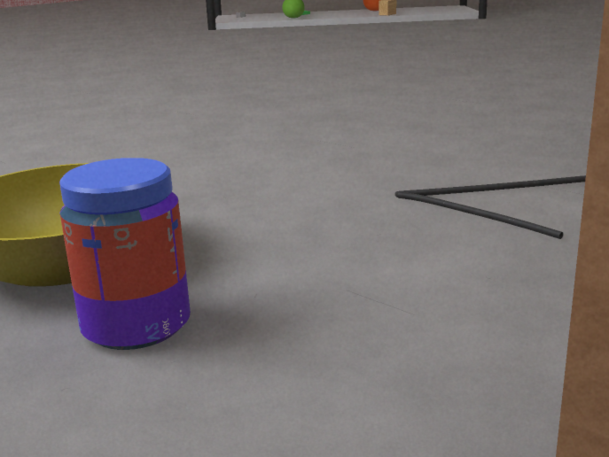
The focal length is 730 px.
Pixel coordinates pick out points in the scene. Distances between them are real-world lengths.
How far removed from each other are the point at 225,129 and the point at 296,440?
61.9 centimetres

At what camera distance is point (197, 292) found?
19.46 inches

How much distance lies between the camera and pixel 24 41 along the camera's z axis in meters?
1.864

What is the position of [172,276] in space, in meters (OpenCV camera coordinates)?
(-0.077, 0.028, 0.423)

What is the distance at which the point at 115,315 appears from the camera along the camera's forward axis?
1.356 ft

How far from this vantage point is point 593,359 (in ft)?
0.798

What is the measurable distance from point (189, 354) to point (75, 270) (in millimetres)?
80

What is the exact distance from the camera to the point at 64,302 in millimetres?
488

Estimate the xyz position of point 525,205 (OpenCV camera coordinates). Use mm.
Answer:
(190, -19, 624)

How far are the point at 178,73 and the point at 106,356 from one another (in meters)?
0.966

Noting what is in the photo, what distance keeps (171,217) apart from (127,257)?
34mm

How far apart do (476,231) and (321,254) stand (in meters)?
0.128

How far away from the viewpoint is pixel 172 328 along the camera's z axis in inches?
16.98

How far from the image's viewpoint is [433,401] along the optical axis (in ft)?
1.214

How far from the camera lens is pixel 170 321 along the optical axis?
0.429 m

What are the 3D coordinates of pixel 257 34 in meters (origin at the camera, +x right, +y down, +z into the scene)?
(-0.118, -0.489, 1.822)

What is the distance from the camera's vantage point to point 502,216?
0.589m

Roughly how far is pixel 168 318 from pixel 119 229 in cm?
6.5
